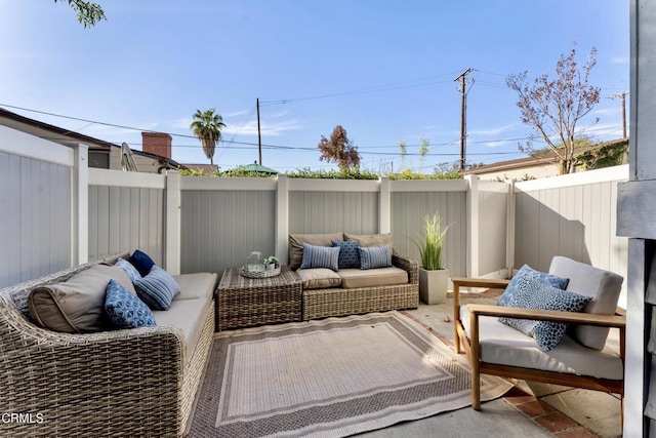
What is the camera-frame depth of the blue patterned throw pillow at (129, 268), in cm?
241.6
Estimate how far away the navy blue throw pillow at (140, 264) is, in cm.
277.5
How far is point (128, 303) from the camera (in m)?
1.67
